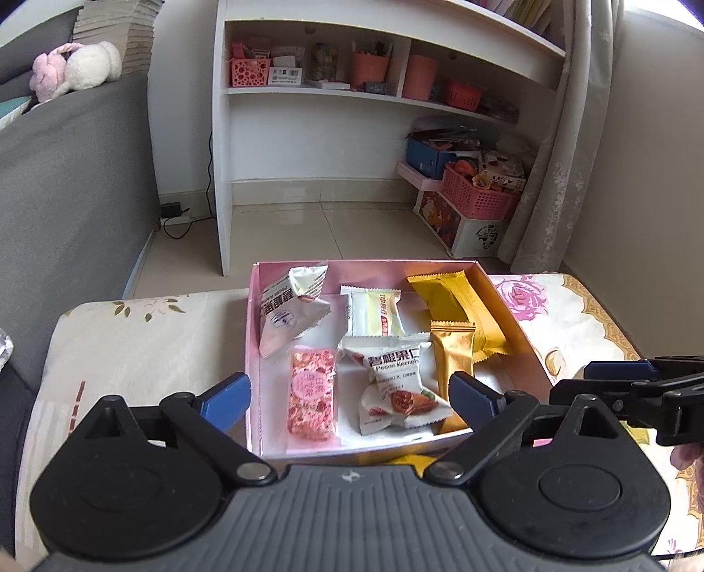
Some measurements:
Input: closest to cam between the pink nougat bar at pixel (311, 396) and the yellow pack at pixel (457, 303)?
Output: the pink nougat bar
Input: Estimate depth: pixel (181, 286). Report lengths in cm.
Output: approx. 76.6 centimeters
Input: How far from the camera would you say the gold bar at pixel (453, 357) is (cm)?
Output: approx. 26.5 centimeters
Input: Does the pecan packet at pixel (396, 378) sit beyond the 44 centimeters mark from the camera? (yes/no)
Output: no
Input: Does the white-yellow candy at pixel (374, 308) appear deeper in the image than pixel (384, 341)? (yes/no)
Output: yes
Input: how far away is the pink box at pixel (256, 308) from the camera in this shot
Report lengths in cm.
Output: approx. 29.2 centimeters
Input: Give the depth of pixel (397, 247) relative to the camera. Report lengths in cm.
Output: approx. 104.9 centimeters
